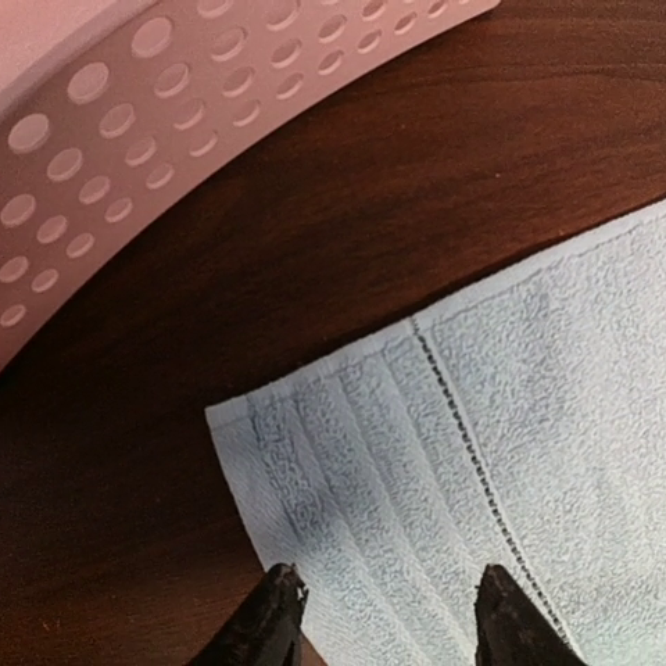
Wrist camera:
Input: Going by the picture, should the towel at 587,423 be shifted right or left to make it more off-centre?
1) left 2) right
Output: 2
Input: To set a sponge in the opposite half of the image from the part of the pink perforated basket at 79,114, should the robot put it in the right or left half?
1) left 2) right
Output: 2
